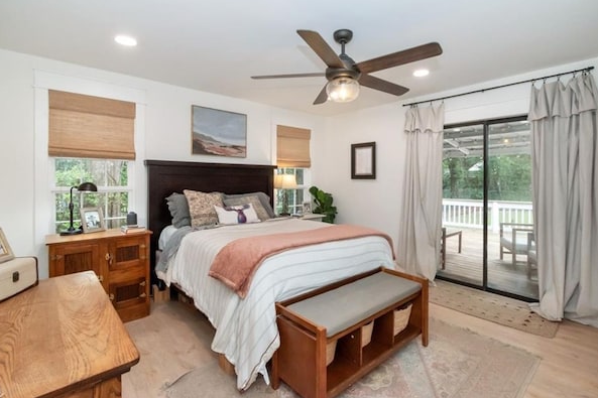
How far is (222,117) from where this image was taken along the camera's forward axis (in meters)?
4.04

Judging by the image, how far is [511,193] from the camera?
11.1 feet

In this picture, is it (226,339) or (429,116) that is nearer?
(226,339)

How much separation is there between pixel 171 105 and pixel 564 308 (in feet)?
15.7

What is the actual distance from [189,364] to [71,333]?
156 cm

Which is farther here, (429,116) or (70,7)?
(429,116)

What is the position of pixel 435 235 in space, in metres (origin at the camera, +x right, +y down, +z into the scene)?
(1.79, 0.47, 3.84)

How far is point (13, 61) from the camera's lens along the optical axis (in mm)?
2737

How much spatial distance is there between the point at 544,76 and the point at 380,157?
210cm

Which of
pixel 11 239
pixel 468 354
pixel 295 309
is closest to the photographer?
pixel 295 309

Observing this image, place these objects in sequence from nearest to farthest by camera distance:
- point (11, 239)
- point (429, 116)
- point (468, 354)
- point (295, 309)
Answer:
point (295, 309)
point (468, 354)
point (11, 239)
point (429, 116)

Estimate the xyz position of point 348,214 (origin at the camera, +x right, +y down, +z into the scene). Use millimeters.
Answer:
(852, 255, 5066)

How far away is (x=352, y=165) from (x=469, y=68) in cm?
224

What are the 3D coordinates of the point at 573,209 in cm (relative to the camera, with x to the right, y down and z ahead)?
(268, 10, 282)

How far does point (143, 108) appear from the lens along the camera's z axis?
3.44m

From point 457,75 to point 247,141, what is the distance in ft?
9.13

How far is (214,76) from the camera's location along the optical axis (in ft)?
10.8

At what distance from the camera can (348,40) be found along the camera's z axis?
2337 mm

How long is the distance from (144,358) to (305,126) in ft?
12.7

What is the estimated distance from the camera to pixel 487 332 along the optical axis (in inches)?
104

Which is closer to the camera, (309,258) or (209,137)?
(309,258)

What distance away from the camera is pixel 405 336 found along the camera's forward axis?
7.64 ft

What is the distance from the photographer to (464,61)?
112 inches
